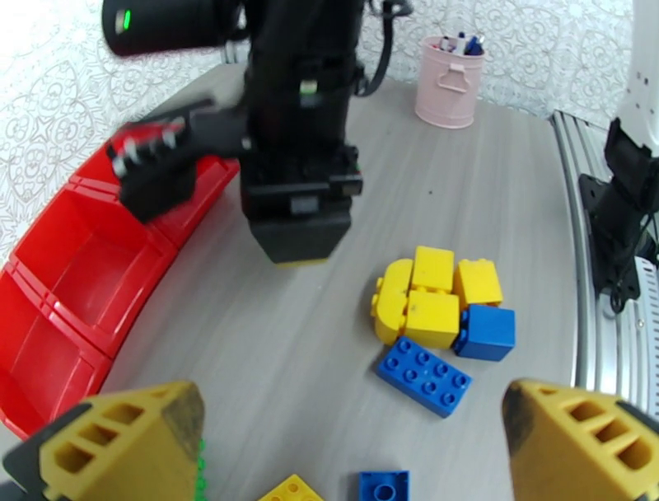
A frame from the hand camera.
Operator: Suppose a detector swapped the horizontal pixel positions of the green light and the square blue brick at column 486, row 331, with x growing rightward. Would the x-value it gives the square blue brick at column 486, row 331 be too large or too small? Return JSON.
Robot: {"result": "too small"}
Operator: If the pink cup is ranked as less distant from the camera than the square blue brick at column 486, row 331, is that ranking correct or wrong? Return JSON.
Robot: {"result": "wrong"}
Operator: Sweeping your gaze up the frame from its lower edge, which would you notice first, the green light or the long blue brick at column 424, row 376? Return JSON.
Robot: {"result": "the long blue brick"}
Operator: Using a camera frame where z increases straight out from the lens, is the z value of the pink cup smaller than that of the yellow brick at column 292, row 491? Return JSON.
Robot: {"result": "no"}
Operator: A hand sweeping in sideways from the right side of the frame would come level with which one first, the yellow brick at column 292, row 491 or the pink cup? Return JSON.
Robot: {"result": "the pink cup"}
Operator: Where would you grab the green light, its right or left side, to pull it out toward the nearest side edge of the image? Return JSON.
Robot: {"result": "left"}
